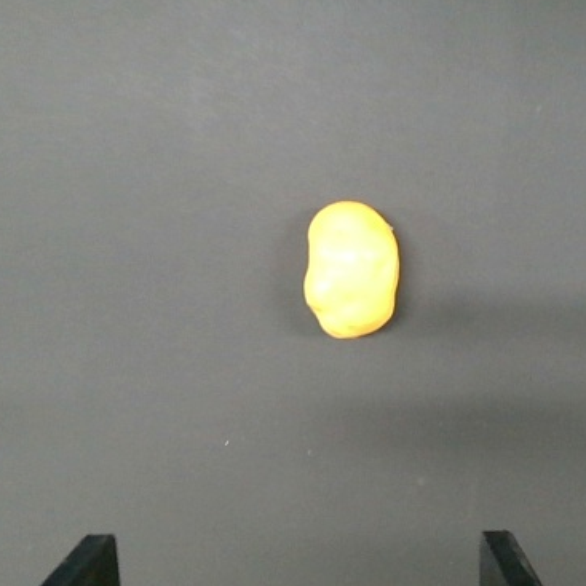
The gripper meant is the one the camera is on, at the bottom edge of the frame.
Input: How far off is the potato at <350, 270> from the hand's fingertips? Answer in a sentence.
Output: The gap from the gripper tips to the potato at <350, 270> is around 27.2 centimeters.
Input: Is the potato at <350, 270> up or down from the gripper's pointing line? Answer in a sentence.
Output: In the gripper frame, pointing straight at the potato at <350, 270> requires the gripper to move up.
